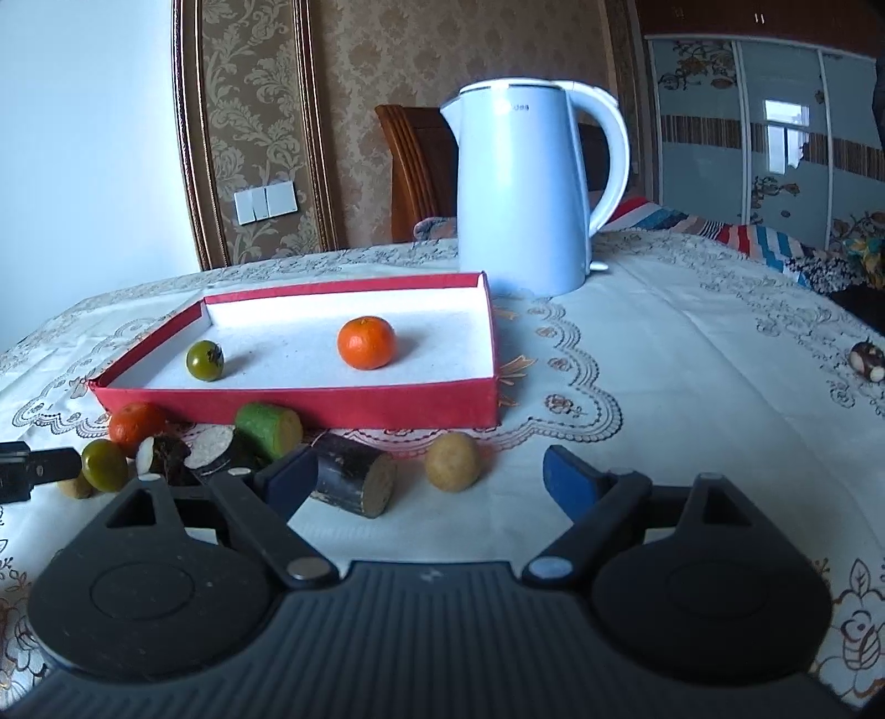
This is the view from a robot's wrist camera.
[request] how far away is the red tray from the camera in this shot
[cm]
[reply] Approx. 23.7cm
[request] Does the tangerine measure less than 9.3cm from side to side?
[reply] Yes
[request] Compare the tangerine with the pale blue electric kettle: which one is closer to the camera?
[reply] The tangerine
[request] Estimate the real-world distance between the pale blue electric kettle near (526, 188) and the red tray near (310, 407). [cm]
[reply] Approx. 30.5cm
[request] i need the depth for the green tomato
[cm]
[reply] Approx. 30.2cm
